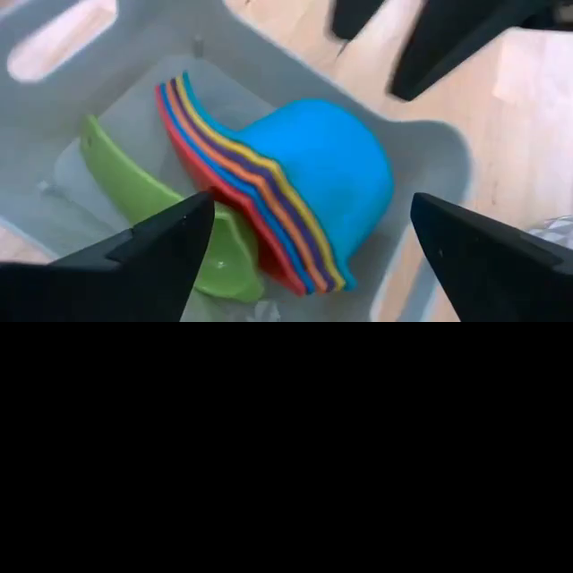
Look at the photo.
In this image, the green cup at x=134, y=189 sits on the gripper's left.
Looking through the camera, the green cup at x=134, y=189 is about 14 cm away.
